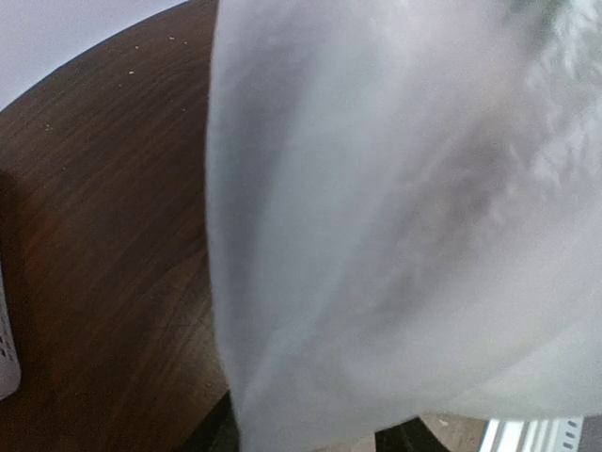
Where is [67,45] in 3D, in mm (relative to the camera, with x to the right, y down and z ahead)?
(-413, -324, 364)

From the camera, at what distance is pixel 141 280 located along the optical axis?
0.718 ft

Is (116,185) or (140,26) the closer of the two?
(116,185)

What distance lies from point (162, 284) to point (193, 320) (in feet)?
0.124

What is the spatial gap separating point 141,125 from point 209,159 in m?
0.100

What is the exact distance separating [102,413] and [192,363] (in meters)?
0.080

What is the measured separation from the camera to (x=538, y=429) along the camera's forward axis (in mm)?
190

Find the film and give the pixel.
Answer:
[404,217]

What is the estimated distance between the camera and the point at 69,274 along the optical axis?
0.208 metres

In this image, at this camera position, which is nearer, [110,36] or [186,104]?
[186,104]

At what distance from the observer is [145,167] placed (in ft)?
0.897

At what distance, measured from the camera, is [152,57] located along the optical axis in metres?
0.378

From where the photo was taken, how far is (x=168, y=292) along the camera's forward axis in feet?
0.715

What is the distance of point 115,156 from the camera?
10.84 inches

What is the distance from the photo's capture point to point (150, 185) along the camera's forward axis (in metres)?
0.264

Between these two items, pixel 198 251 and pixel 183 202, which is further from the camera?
pixel 183 202

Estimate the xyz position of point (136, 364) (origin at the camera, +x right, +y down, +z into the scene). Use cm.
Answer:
(-12.0, 9.0, 18.7)

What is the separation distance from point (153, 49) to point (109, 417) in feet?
1.581
